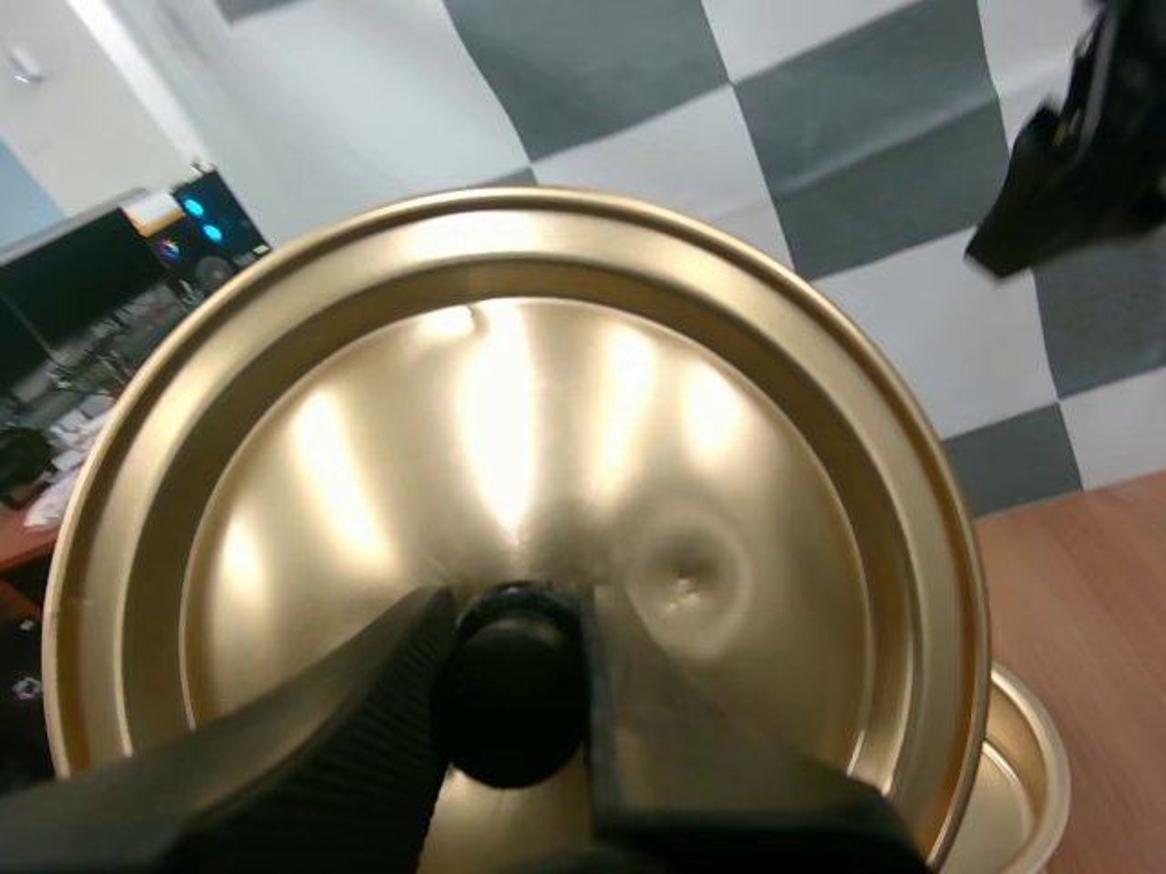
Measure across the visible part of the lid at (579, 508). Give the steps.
True size ≈ 17.9 cm
Endpoints: (92, 459), (973, 548)
Apparent size = √((973 − 92)² + (548 − 459)²) = 885 px
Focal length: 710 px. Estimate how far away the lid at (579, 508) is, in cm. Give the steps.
Depth = focal length × true size / apparent size = 710 × 17.9 / 885 = 14.4 cm
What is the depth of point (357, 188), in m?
0.550
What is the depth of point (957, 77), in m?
0.463
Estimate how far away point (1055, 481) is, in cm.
56.7
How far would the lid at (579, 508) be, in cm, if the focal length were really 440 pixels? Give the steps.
Depth = focal length × true size / apparent size = 440 × 17.9 / 885 = 8.9 cm
